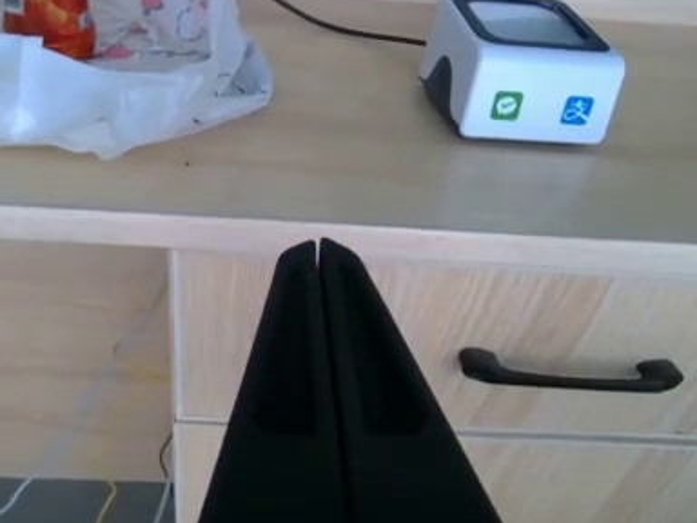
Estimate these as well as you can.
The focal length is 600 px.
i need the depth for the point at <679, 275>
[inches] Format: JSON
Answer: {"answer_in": 13.5}
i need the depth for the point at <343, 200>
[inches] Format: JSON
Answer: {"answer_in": 12.0}
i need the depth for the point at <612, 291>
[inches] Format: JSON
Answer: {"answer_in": 13.6}
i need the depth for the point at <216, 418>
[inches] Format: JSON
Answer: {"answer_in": 14.8}
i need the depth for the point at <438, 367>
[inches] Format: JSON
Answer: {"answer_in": 14.5}
